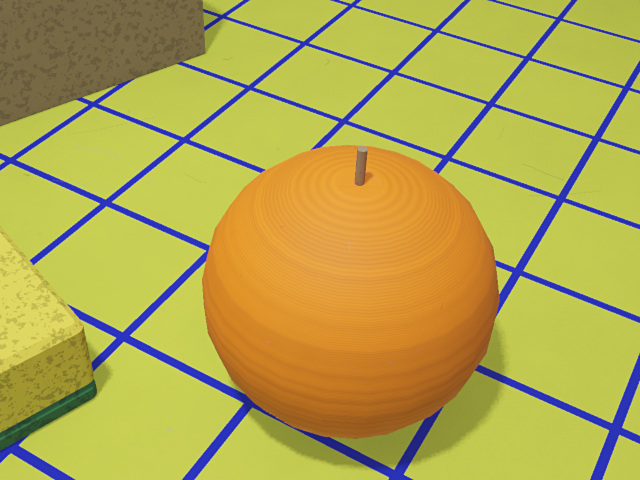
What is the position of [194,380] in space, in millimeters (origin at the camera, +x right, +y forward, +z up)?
(-37, 254, -42)

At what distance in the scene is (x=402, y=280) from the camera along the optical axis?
19.6 cm

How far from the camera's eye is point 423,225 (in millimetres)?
203

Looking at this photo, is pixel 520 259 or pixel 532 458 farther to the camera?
pixel 520 259

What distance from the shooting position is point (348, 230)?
0.653 feet

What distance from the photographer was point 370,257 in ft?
0.645

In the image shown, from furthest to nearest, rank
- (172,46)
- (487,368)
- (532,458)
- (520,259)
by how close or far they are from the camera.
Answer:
(172,46) → (520,259) → (487,368) → (532,458)

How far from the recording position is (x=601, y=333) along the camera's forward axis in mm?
275

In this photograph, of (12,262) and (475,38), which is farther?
(475,38)

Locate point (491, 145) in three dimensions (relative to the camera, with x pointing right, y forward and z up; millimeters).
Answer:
(70, 351, 39)

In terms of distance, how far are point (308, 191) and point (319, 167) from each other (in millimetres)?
10

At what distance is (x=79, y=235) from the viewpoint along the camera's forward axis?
0.984 feet

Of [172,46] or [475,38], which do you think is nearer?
[172,46]

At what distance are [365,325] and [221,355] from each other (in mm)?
44

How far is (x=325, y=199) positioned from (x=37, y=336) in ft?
0.279

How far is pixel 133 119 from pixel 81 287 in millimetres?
98

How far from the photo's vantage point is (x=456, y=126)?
0.360 m

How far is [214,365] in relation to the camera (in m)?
0.259

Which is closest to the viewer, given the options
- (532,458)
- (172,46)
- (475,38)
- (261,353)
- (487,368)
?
(261,353)

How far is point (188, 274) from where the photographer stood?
0.288m

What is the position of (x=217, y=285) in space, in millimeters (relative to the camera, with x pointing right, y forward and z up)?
(-25, 212, -11)

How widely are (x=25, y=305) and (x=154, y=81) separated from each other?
17.0cm

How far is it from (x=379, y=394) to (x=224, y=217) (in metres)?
0.062
